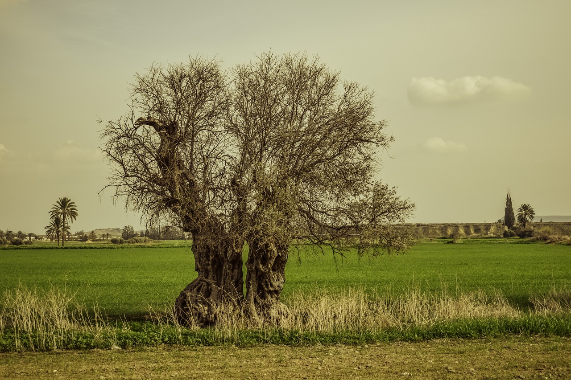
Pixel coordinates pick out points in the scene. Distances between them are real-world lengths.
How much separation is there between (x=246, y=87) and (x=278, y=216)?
5.03 metres

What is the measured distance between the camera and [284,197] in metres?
13.8

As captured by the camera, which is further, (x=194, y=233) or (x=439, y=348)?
(x=194, y=233)

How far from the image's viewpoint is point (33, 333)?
44.6 feet

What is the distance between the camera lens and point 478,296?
2269cm

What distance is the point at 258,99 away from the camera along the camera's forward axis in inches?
610

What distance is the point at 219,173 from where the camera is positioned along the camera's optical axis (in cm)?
1515

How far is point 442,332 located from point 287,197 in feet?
19.0

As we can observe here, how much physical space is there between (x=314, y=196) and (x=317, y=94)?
341 cm

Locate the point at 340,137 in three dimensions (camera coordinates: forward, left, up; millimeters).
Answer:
(15289, -1776, 1683)

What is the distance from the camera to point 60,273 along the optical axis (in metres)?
42.0

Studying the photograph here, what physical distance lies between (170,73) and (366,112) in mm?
6527

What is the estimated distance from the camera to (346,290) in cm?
2667

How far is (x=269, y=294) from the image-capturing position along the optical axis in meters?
15.9

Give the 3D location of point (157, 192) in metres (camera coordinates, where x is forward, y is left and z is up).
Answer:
(14.68, 3.97, -0.07)

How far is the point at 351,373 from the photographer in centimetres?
981

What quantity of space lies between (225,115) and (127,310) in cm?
987

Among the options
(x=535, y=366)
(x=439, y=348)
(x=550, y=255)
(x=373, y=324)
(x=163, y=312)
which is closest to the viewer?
(x=535, y=366)

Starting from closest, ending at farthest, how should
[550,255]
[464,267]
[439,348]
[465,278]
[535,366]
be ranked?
[535,366], [439,348], [465,278], [464,267], [550,255]

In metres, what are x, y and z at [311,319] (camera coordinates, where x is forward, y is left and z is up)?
(14.16, -0.78, -3.88)

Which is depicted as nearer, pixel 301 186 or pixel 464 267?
pixel 301 186

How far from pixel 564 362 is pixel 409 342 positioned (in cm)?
367

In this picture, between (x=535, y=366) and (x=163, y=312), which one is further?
(x=163, y=312)
